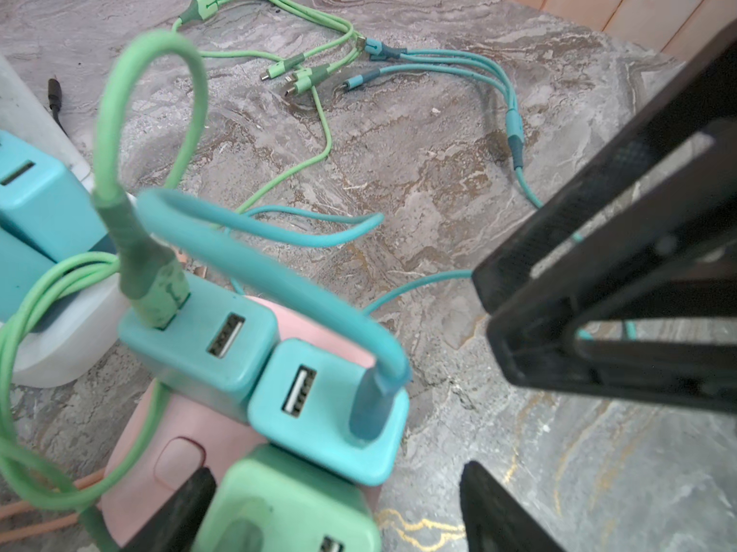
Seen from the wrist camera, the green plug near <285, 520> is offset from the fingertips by 1 centimeter left.
